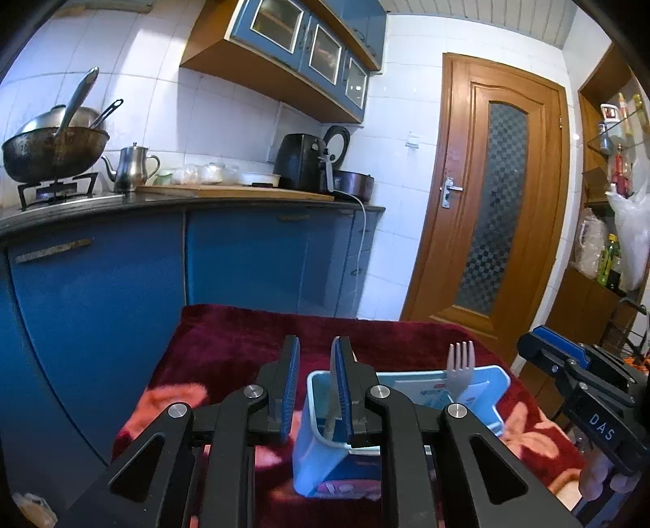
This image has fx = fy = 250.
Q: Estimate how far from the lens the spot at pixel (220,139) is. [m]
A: The camera is 0.933 metres from the spot at pixel (220,139).
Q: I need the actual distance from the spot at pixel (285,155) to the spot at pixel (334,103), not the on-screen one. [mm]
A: About 418 millimetres apart.
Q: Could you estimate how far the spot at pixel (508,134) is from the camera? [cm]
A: Depth: 94.4 centimetres.
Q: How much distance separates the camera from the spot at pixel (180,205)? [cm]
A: Close to 41.5 centimetres.
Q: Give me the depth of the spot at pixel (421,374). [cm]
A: 17.7 centimetres from the camera.
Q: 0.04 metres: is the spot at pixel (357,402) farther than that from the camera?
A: Yes
